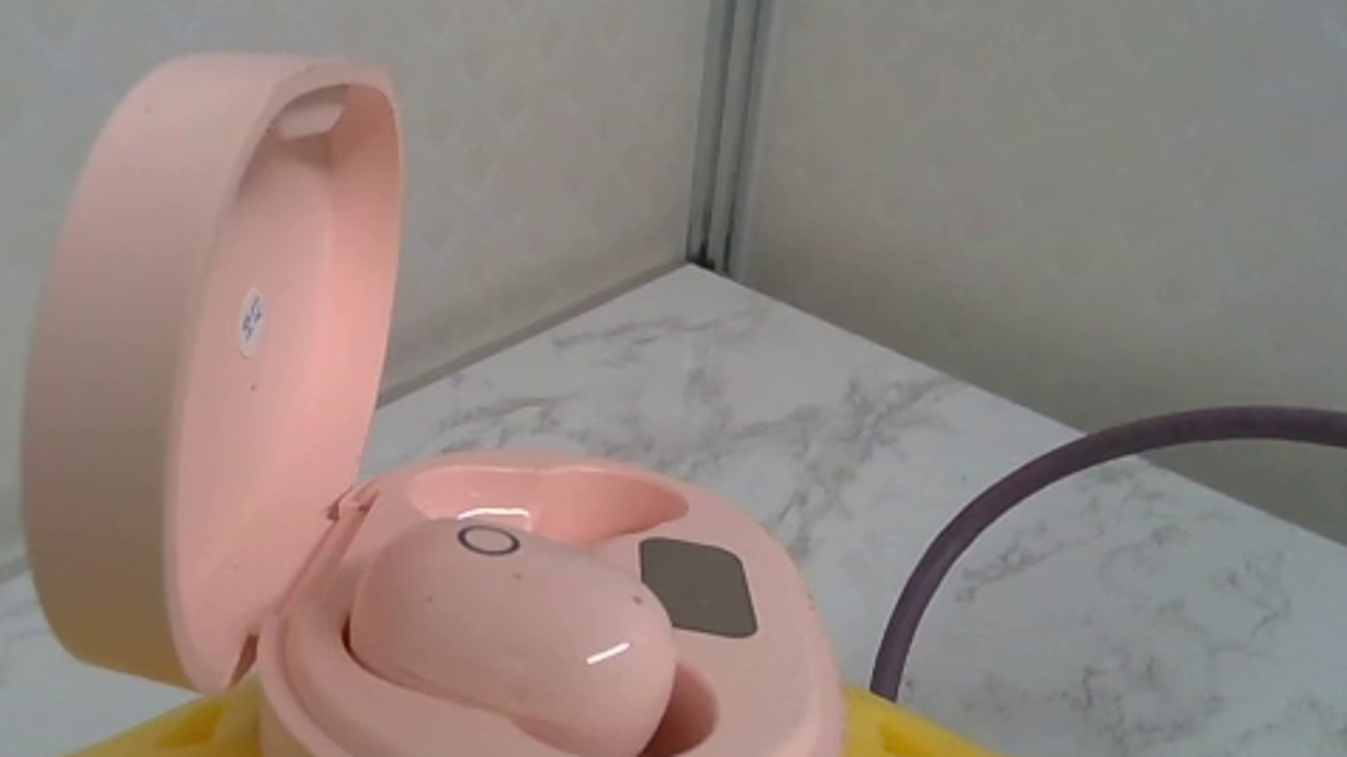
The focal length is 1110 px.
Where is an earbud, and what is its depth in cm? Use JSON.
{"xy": [504, 620], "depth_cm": 6.8}
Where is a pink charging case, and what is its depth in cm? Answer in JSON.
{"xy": [210, 204], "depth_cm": 6.3}
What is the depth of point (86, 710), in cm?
49.3
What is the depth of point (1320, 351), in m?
0.654
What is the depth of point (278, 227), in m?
0.090
